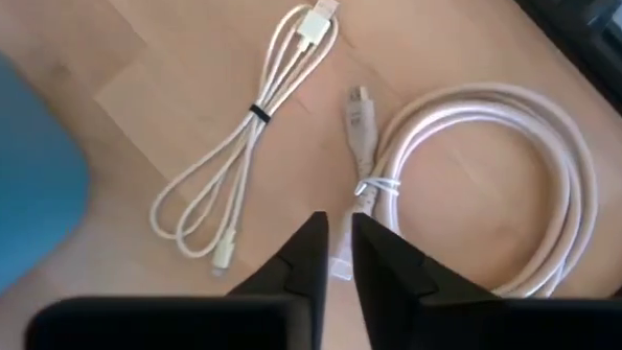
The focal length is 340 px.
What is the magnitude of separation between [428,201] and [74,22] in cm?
24.8

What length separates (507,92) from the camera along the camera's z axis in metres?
0.21

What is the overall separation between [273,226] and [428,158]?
0.11 m

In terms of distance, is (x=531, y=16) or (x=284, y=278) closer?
(x=284, y=278)

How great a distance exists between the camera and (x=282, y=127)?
21.2 centimetres

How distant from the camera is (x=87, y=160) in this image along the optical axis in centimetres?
20.8

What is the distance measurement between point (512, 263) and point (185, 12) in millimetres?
261

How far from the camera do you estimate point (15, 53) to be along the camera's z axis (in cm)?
20.7

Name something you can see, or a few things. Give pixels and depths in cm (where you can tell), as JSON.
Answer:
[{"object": "thin white usb cable", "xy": [259, 114]}, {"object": "white coil", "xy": [490, 191], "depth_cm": 21.6}]

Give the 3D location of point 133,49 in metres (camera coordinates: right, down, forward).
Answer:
(-0.111, -0.078, 0.209)

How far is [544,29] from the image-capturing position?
213 mm

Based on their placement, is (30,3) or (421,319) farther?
(30,3)

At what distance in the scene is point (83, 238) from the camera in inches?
8.19

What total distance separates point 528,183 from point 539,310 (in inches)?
8.46

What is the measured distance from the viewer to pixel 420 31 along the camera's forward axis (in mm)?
213

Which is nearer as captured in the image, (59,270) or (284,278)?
(284,278)

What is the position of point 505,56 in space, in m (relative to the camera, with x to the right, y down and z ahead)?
(0.124, -0.076, 0.215)

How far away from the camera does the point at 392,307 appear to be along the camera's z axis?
0.07 metres
